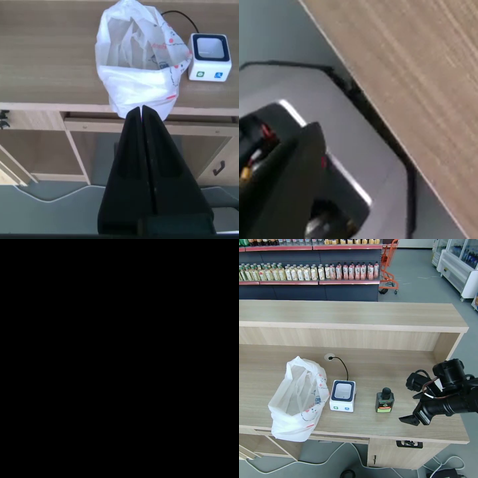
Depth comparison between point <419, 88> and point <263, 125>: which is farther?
point <263, 125>
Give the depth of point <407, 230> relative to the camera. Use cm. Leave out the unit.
82.6
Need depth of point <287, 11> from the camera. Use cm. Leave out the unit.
105.8
